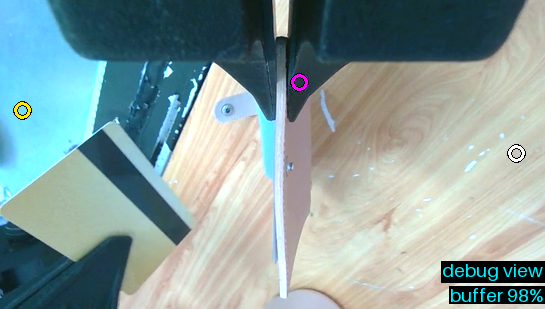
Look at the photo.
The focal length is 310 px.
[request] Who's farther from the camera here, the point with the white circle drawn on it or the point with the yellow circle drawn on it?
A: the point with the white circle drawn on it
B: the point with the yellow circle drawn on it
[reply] B: the point with the yellow circle drawn on it
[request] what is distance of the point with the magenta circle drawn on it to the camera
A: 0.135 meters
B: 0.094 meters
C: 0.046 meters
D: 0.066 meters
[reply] B: 0.094 meters
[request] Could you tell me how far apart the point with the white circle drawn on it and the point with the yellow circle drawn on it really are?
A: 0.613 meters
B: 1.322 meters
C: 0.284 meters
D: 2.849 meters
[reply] A: 0.613 meters
